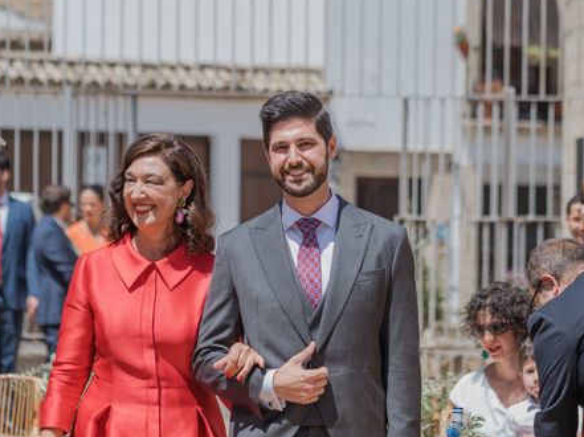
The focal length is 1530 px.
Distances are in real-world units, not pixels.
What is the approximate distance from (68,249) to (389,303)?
21.0 ft

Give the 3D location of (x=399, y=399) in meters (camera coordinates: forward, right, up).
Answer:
(4.28, 0.30, -0.51)

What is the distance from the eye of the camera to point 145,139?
476cm

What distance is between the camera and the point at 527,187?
64.8 ft

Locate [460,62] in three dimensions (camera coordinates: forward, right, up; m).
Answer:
(20.66, 2.27, 2.10)

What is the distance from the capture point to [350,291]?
14.1ft

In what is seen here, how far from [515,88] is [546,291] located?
15832mm

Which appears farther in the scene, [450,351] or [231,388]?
[450,351]

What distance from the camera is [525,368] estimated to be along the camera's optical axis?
19.2 ft

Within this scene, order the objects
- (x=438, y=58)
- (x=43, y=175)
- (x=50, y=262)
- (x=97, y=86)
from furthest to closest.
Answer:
(x=438, y=58)
(x=43, y=175)
(x=97, y=86)
(x=50, y=262)

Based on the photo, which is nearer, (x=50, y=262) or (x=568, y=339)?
(x=568, y=339)

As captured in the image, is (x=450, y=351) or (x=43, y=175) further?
(x=43, y=175)

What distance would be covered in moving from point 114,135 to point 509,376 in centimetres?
739

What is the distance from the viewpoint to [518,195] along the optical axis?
19396 millimetres

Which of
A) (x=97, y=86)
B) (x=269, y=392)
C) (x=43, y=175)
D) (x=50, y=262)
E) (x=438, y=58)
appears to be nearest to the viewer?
(x=269, y=392)

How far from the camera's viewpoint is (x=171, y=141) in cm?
478

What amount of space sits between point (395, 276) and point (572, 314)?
20.1 inches

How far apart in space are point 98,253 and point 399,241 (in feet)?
3.33

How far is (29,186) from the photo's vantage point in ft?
54.7

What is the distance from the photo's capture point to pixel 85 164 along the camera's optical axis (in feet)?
42.5

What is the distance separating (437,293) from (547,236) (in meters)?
1.86

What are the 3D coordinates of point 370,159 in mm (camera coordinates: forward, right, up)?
(20272, 1033, 779)

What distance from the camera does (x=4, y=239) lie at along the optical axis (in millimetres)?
10377
